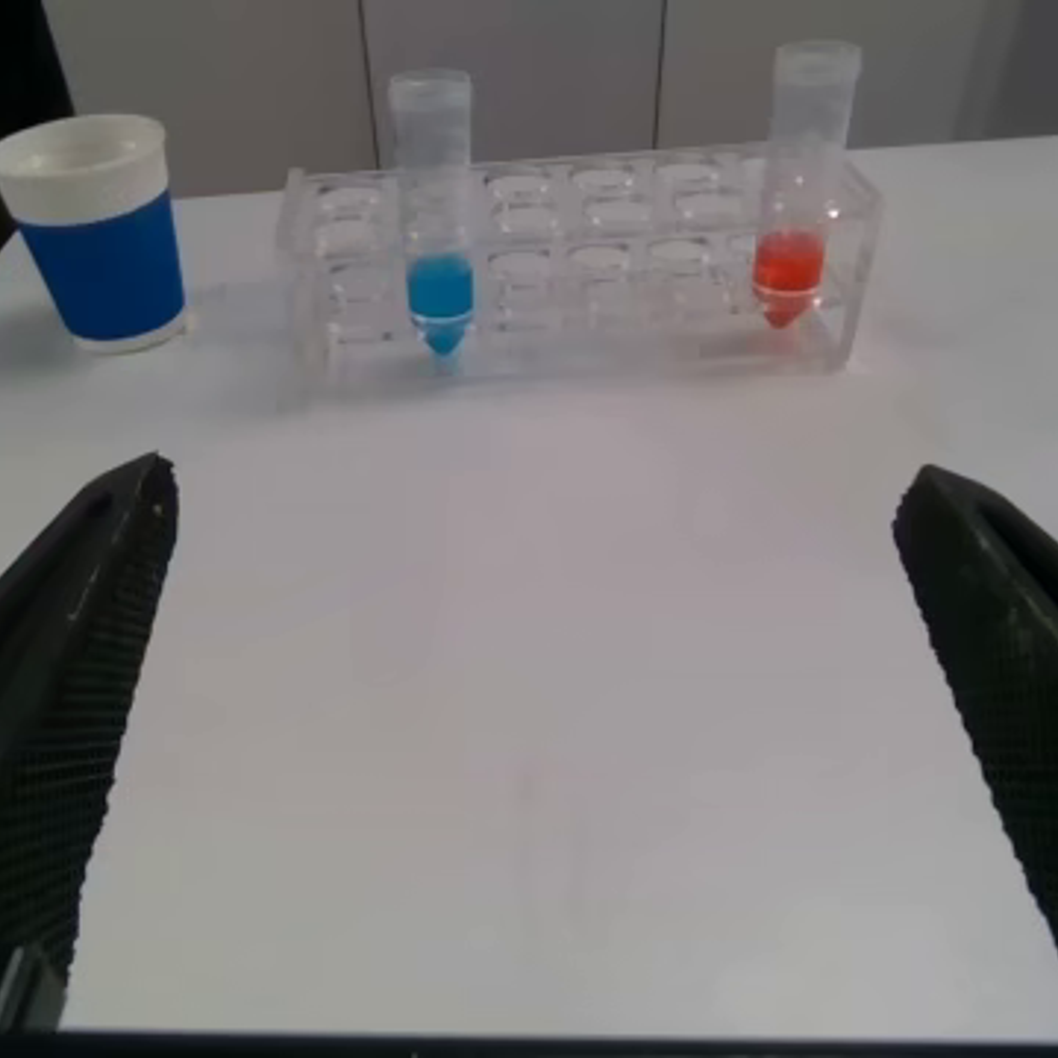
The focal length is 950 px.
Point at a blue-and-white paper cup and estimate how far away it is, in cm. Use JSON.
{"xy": [83, 174], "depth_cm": 39.4}
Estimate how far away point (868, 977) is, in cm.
21.6
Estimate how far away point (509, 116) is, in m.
1.329
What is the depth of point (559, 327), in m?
0.408
